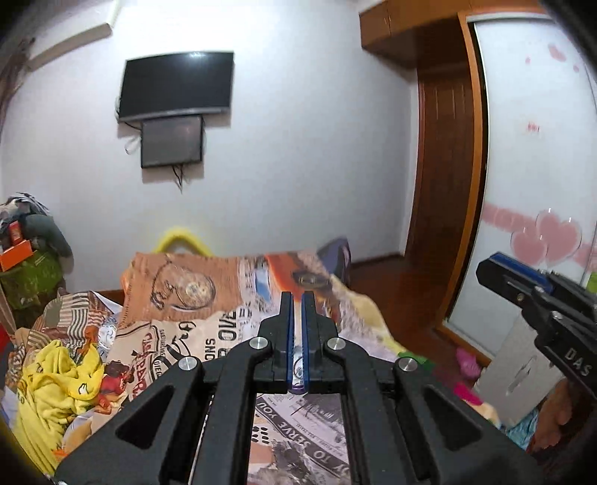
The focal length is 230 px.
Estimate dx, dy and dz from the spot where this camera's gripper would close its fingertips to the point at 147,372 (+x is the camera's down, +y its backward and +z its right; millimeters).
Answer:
(227, -195, -300)

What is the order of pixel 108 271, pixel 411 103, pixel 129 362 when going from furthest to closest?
pixel 411 103 > pixel 108 271 > pixel 129 362

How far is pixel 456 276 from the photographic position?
107.9cm

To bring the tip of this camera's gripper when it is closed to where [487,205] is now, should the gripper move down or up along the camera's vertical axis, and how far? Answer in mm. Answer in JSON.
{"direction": "up", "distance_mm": 223}

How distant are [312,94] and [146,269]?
1.519 m

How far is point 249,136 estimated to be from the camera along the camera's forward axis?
1.356 meters

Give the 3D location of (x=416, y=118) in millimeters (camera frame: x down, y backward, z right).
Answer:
(-1193, -1797, 1140)

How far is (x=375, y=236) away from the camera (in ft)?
6.922

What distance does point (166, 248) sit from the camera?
1.329m

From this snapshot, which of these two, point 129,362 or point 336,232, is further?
point 336,232

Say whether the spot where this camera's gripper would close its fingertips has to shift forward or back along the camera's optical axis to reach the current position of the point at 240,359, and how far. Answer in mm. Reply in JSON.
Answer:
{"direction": "back", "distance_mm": 61}

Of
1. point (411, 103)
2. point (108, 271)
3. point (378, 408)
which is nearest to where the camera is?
point (378, 408)

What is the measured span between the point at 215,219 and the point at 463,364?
5.858ft

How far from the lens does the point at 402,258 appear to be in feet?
7.558

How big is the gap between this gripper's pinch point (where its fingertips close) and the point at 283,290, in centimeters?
68.8

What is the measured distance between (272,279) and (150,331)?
0.482 m

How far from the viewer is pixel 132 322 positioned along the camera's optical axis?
19.84 inches

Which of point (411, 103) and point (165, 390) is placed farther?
point (411, 103)

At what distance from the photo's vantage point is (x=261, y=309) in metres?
0.625

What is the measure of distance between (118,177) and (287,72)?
1326 mm

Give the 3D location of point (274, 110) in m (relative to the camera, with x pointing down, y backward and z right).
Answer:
(-0.875, -1.358, -0.166)

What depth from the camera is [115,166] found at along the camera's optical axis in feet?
3.409

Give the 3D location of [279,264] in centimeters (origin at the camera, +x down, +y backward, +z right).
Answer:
(9.4, -91.6, -7.8)

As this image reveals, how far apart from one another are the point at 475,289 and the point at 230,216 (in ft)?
5.226

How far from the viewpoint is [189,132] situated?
44.59 inches

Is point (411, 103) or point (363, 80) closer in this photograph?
point (363, 80)

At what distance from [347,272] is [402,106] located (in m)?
1.643
